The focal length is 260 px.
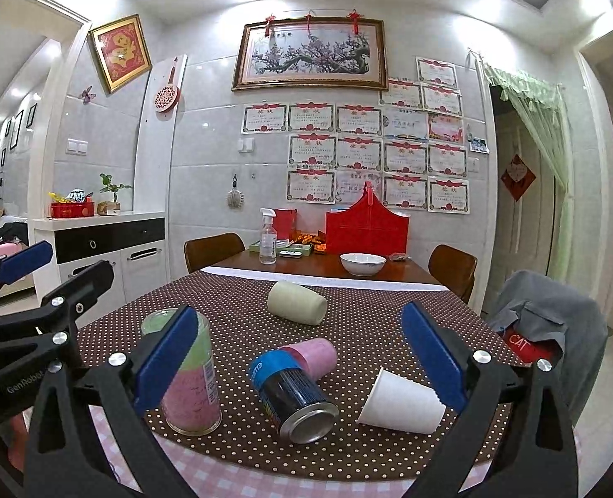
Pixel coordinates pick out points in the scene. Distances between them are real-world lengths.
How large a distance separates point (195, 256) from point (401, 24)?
187.3 cm

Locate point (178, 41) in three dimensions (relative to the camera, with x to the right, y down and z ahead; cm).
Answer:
(-100.2, -161.6, 133.3)

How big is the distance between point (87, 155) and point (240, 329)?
1.510m

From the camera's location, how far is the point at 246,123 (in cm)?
140.6

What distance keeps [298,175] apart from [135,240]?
1.040 meters

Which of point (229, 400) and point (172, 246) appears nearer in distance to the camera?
point (229, 400)

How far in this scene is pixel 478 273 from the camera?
1.372 metres

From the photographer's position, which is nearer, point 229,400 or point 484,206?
point 229,400

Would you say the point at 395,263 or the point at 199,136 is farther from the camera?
the point at 199,136

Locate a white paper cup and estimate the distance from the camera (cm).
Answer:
(400, 404), 21.8 cm

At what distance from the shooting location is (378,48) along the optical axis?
1.197 m

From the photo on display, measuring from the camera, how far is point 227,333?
0.451 m

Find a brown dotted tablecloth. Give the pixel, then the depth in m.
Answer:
[382,333], 0.475 m

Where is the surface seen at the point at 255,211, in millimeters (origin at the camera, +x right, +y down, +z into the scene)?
(-301, -218, 1491)

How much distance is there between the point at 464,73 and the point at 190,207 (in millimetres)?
2038

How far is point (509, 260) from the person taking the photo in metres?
1.853

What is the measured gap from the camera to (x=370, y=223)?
1.210 metres

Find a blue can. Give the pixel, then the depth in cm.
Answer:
(292,396), 22.2 cm

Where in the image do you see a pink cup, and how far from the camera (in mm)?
[315,356], 316 mm

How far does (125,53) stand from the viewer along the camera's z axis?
3.462 feet

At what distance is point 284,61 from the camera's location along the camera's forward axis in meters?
1.292
